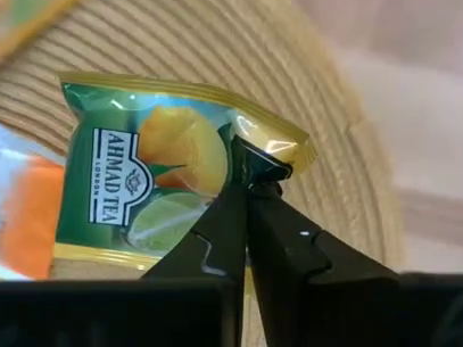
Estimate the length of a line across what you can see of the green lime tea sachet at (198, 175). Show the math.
True span ≈ 6.6 cm
Endpoints: (66, 167), (277, 180)
Span in pixels = sqrt((277 - 66)^2 + (180 - 167)^2) = 211 px
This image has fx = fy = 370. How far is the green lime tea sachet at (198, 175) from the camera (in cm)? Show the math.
Distance from the camera = focal length * true span / span in pixels = 370 * 6.6 / 211 = 11.6 cm
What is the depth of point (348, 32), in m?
0.128
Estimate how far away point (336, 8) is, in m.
0.126
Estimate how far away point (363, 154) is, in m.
0.138
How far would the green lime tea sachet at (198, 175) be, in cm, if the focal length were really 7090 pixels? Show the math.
Distance from the camera = focal length * true span / span in pixels = 7090 * 6.6 / 211 = 221.8 cm
